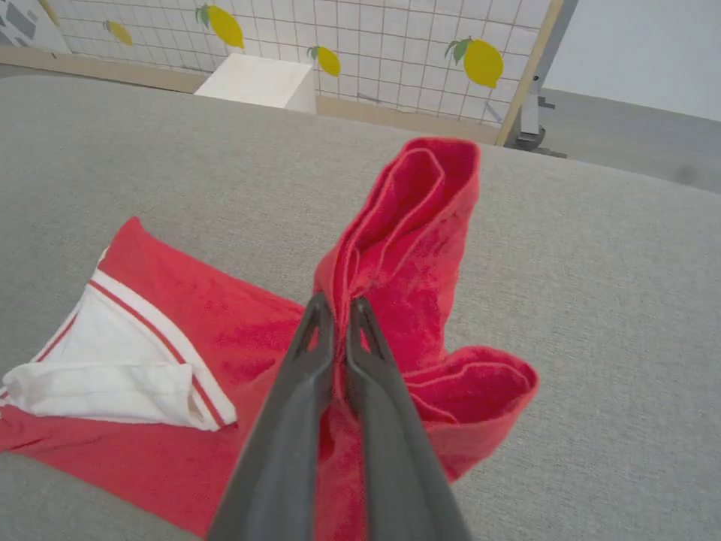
[request] the depth at the sleeve at <107, 361>?
A: 0.02 m
B: 0.23 m
C: 0.05 m
D: 0.11 m
[reply] B
[request] Roughly how much farther back than the spot at pixel <1, 469> is the spot at pixel <667, 58>?
A: 0.30 m
B: 0.15 m
C: 0.62 m
D: 0.07 m
[reply] C
[request] checking depth order, the spot at pixel <155, 477> or the spot at pixel <668, 172> nearer the camera?
A: the spot at pixel <155, 477>
B: the spot at pixel <668, 172>
[reply] A
[request] How far does the camera sit from the spot at pixel <285, 75>?
A: 0.50 m
B: 0.30 m
C: 0.85 m
[reply] C
[request] Please determine how far apart the sleeve at <107, 361> and the spot at pixel <1, 469> are.
A: 0.10 m
B: 0.21 m
[reply] A
[request] How far does the spot at pixel <155, 477> sit from the spot at pixel <668, 172>?
A: 0.64 m
B: 2.12 m
C: 1.17 m
[reply] C
